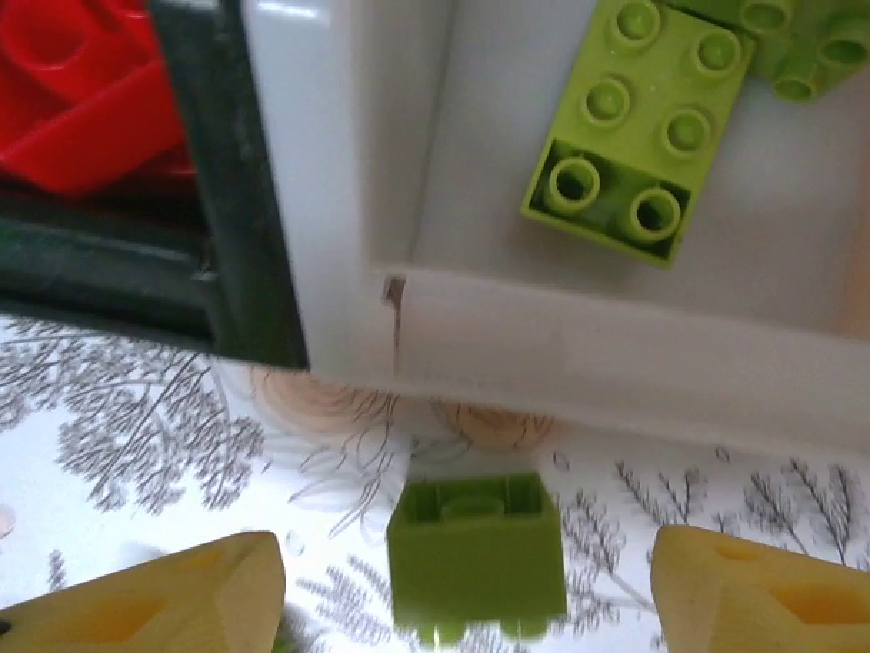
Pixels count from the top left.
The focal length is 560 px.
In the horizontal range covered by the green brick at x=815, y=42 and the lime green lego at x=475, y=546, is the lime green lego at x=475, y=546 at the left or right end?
left
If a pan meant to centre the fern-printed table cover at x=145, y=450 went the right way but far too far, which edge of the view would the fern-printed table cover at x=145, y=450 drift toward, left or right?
right
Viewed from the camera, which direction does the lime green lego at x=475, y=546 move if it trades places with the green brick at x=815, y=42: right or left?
right
